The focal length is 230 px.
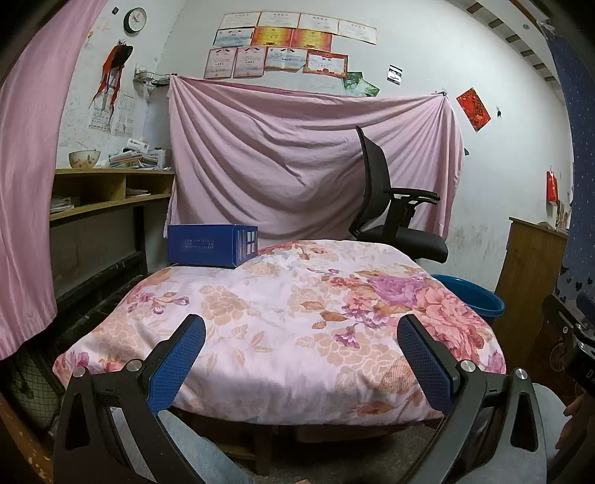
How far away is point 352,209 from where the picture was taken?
1315 millimetres

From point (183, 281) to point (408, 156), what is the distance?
1471mm

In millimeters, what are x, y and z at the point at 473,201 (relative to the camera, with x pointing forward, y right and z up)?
(1389, 1394, 391)

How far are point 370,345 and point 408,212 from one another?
1.221 meters

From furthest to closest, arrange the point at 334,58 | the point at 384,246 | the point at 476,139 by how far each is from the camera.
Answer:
the point at 476,139
the point at 334,58
the point at 384,246

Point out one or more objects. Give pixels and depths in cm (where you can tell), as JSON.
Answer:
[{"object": "bowl", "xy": [84, 158]}, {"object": "pink sheet", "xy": [297, 164], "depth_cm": 123.6}, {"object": "pink curtain", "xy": [26, 194]}, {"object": "wooden shelf", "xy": [111, 185], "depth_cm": 70.8}, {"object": "clock", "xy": [135, 20]}, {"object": "blue box", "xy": [211, 245], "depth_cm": 38.1}]

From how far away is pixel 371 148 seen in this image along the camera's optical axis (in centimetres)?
98.2

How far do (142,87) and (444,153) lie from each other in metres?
2.094

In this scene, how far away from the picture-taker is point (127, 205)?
30.70 inches

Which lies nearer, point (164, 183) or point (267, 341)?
point (267, 341)

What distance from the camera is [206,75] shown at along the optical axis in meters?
1.084

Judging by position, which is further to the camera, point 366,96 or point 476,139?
point 476,139

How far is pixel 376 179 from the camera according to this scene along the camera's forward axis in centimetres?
97.4

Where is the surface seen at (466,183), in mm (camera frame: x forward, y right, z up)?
(1350, 1293, 522)

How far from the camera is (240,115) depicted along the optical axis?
113.1 centimetres

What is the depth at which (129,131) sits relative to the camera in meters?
0.992

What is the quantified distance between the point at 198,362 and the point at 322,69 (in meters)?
1.598

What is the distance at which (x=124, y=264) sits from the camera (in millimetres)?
1148
